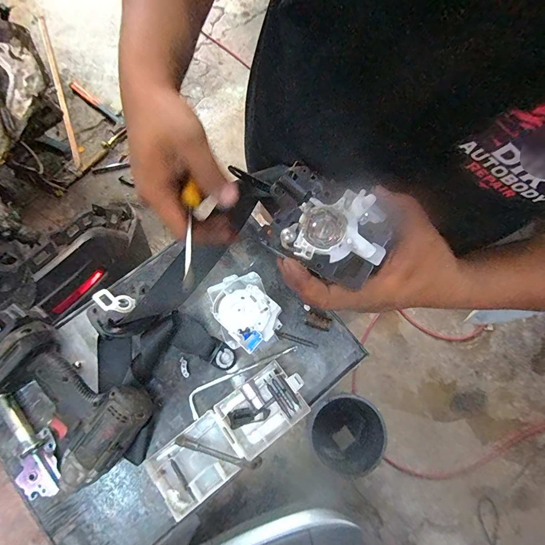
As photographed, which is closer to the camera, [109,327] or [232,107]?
[109,327]

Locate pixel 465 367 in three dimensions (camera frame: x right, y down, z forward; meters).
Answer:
(0.807, 0.396, 1.322)

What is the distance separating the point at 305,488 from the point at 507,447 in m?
0.844

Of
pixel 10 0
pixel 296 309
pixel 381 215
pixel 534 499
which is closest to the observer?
pixel 381 215

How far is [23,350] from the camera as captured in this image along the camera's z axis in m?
0.393

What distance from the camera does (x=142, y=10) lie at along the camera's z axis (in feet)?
0.893

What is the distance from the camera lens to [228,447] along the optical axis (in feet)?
1.435

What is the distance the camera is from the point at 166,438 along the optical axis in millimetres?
446

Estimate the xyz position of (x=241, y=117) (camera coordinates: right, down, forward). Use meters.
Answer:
(-0.156, -0.781, 1.600)

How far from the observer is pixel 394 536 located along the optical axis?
122.0cm

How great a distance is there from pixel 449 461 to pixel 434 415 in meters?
0.168

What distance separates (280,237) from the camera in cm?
27.3

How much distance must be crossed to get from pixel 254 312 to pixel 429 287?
22.6 centimetres

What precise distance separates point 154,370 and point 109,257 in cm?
71.4

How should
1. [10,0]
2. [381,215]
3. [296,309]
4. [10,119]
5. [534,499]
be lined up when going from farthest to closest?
[10,0] > [534,499] > [10,119] > [296,309] > [381,215]

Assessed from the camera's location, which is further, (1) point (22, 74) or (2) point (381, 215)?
(1) point (22, 74)

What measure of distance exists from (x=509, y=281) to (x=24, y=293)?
1.050 m

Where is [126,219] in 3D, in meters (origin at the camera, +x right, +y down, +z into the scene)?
(-0.529, -0.193, 1.145)

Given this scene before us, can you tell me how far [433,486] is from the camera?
1.269 metres

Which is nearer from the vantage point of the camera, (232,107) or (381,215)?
(381,215)

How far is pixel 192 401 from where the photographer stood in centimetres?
45.6

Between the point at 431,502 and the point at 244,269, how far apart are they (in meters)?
1.372

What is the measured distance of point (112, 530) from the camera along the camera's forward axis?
0.419 meters
